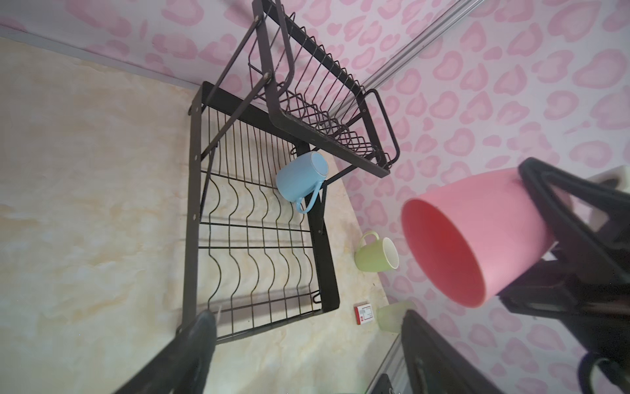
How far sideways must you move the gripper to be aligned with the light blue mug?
Should be 0.6 in left.

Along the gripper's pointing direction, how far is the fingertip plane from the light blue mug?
Approx. 14.6 in.

